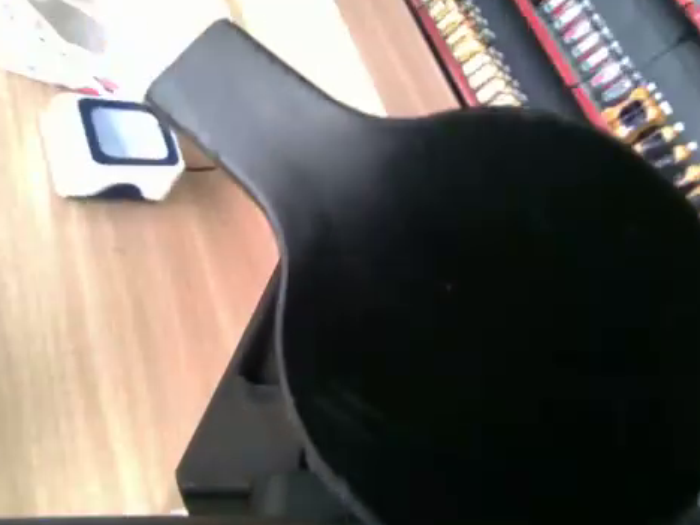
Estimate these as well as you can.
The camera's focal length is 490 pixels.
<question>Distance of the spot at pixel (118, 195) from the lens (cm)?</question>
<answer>~53.6 centimeters</answer>
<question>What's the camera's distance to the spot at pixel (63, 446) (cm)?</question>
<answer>~40.5 centimeters</answer>
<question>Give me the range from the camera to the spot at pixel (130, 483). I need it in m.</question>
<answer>~0.429 meters</answer>
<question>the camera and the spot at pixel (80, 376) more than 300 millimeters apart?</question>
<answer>yes</answer>
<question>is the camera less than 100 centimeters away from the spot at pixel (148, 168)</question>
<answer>yes</answer>
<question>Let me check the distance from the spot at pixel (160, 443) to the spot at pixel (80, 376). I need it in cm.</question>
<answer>~9.6 centimeters</answer>
